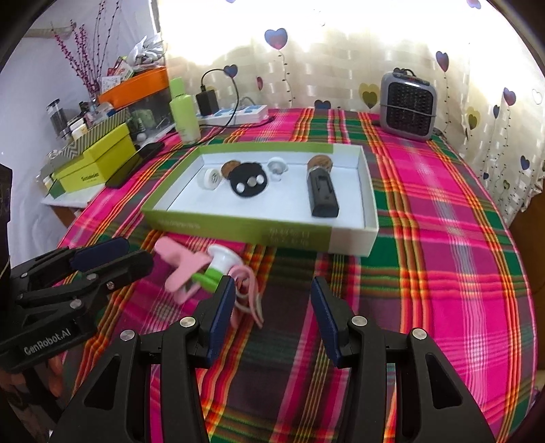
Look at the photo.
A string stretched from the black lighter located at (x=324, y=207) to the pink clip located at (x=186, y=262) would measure 5.3 in.
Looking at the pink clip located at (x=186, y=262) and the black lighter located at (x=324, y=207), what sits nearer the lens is the pink clip.
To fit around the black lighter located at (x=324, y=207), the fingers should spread 1.1 in.
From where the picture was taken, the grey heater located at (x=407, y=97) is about 10.6 in away.
